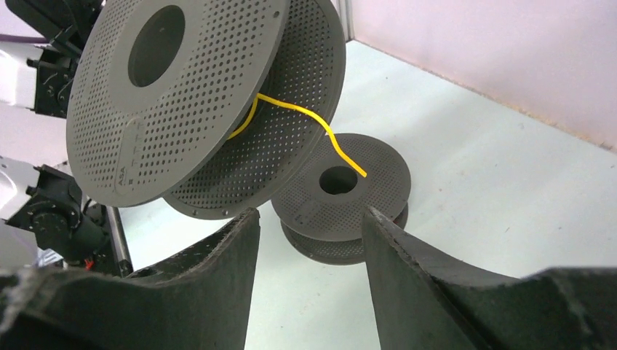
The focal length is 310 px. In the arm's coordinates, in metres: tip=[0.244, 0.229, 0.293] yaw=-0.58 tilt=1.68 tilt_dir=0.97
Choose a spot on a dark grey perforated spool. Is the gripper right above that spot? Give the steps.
Dark grey perforated spool: at (255, 162)
Where the gripper would land: below the picture
Gap right in the picture ~ -0.038 m
Gap up in the picture ~ 0.059 m
Picture right, in the arm's axes = (cos(yaw), sin(yaw)) = (cos(-0.58), sin(-0.58)) = (0.836, -0.548)
Picture up, in the arm's axes = (-sin(yaw), cos(yaw)) = (0.548, 0.836)
Move = gap right * picture right + gap up * picture up = -0.038 * (0.836, -0.548) + 0.059 * (0.548, 0.836) = (0.001, 0.070) m
Goal = tip + move = (0.244, 0.229) + (0.001, 0.070) = (0.245, 0.299) m
Distance to move = sqrt(0.001**2 + 0.070**2) = 0.070 m
Lined up (within 0.02 m)? 0.070 >= 0.02, so no
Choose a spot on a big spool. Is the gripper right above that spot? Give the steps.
Big spool: at (182, 57)
Where the gripper would land: below the picture
Gap right in the picture ~ -0.063 m
Gap up in the picture ~ 0.075 m
Picture right, in the arm's axes = (cos(yaw), sin(yaw)) = (cos(-0.58), sin(-0.58)) = (0.836, -0.548)
Picture up, in the arm's axes = (-sin(yaw), cos(yaw)) = (0.548, 0.836)
Move = gap right * picture right + gap up * picture up = -0.063 * (0.836, -0.548) + 0.075 * (0.548, 0.836) = (-0.012, 0.097) m
Goal = tip + move = (0.244, 0.229) + (-0.012, 0.097) = (0.232, 0.326) m
Distance to move = sqrt((-0.012)**2 + 0.097**2) = 0.098 m
Lined up (within 0.02 m)? 0.098 >= 0.02, so no
